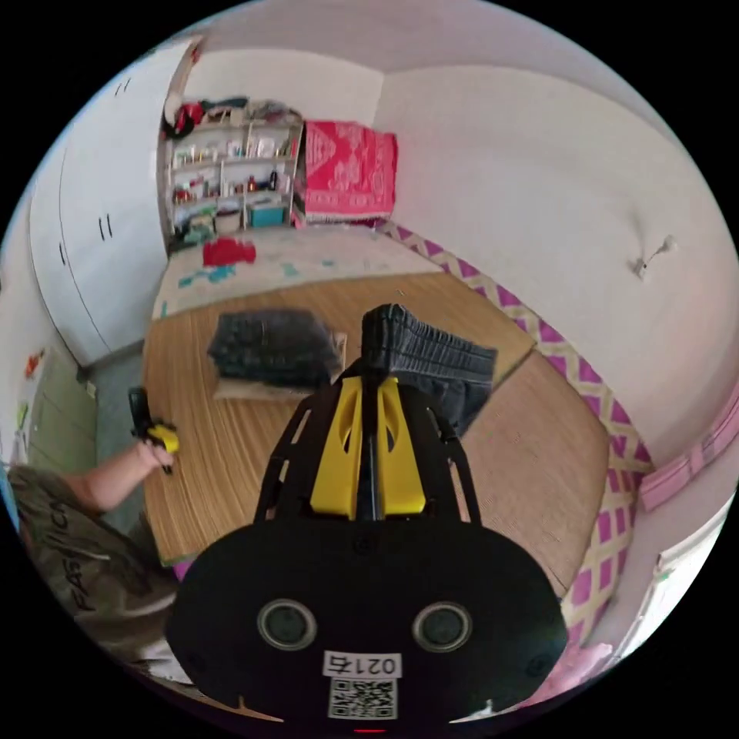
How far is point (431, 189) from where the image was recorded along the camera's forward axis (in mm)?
1673

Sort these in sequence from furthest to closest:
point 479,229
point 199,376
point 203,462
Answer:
point 479,229 → point 199,376 → point 203,462

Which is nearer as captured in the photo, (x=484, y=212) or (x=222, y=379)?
(x=222, y=379)

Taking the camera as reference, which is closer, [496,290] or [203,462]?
[203,462]

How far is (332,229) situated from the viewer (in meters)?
2.067

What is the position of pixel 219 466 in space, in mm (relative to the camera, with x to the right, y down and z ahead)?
(-465, 276, 529)

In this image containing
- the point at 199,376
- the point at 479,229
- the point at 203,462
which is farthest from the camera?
the point at 479,229

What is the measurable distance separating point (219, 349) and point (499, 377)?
4.258 feet

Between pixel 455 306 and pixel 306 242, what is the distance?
56.69 inches

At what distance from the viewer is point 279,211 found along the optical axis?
1912mm

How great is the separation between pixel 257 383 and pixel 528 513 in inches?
45.58

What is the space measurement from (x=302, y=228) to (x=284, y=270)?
3.551 ft

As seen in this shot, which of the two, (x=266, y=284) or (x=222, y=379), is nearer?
(x=222, y=379)

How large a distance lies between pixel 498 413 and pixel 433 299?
89.5 cm

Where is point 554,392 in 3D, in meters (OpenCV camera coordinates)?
(1.187, 0.115, 1.131)

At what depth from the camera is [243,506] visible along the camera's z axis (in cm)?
48.4

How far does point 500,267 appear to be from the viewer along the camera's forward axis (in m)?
1.526

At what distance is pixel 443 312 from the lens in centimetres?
135.1

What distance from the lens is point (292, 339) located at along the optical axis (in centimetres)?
74.2

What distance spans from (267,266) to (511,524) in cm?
197.8

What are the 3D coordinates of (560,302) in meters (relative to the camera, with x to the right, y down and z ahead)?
(1.423, -0.554, 1.231)

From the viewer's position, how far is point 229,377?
713 mm

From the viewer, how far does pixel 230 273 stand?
1.208 metres
